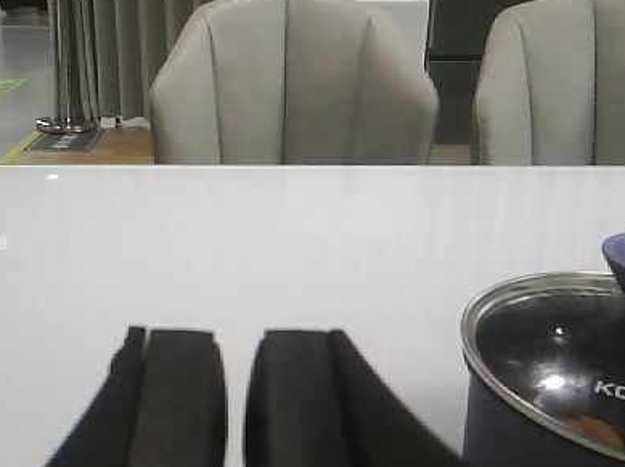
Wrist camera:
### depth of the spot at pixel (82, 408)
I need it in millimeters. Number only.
463

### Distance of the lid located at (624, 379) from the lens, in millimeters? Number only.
337

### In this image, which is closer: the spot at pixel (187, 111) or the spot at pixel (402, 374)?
spot at pixel (402, 374)

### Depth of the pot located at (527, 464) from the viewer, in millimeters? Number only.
331

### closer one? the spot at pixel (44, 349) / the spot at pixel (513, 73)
spot at pixel (44, 349)

